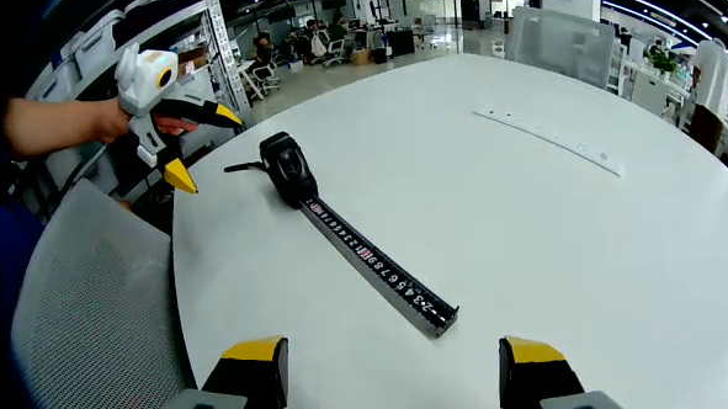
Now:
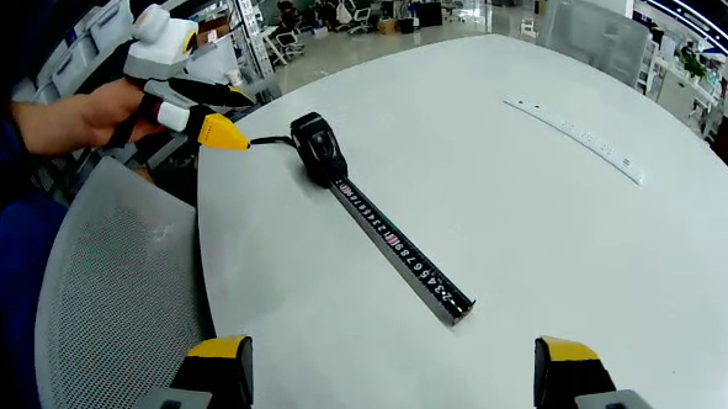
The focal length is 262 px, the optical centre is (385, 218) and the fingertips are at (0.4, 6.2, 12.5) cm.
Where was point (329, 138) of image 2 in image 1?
[297, 156]
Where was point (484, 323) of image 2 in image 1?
[469, 331]
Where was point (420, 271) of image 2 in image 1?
[396, 283]
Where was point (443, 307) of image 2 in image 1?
[424, 318]
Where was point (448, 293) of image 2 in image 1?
[429, 303]
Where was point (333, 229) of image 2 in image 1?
[305, 248]
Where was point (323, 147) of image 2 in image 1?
[290, 164]
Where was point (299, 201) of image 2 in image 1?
[271, 222]
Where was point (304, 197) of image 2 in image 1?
[276, 219]
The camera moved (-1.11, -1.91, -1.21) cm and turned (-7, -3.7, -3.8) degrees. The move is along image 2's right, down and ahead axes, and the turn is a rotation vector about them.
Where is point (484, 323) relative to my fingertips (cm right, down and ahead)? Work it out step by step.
Same point in image 1: (469, 331)
Lens distortion: significant, but it mostly cancels in the depth
Corrected for the turn = (469, 331) rotated by (7, 3.7, 3.8) degrees = (477, 302)
Shift in y = 302 − 323 = -21 px
Pixels from centre = 302 − 218 = 84 px
Depth = (focal length × move down − pixels from centre × move ahead) / shift = (262 × (-1.91) − 84 × (-1.21)) / (-21) = (-500.42 − (-101.64)) / (-21) = -398.78 / (-21) = 19.0 cm
Right of the camera ≈ 8.1 cm
Down from the camera ≈ 8.5 cm
Offset = (right, down, depth) − fingertips = (8.1, 8.5, 19.0) − (0.4, 6.2, 12.5) = (7.7, 2.3, 6.5) cm
Is that point where the fingertips would close? no
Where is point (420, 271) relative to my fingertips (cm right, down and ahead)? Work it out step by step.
Same point in image 1: (396, 283)
Lens distortion: small
Corrected for the turn = (396, 283) rotated by (7, 3.7, 3.8) degrees = (409, 251)
Shift in y = 251 − 271 = -20 px
Pixels from centre = 251 − 218 = 33 px
Depth = (focal length × move down − pixels from centre × move ahead) / shift = (262 × (-1.91) − 33 × (-1.21)) / (-20) = (-500.42 − (-39.93)) / (-20) = -460.49 / (-20) = 23.0 cm
Right of the camera ≈ 3.2 cm
Down from the camera ≈ 4.8 cm
Offset = (right, down, depth) − fingertips = (3.2, 4.8, 23.0) − (0.4, 6.2, 12.5) = (2.8, -1.4, 10.5) cm
Is that point where the fingertips would close? no
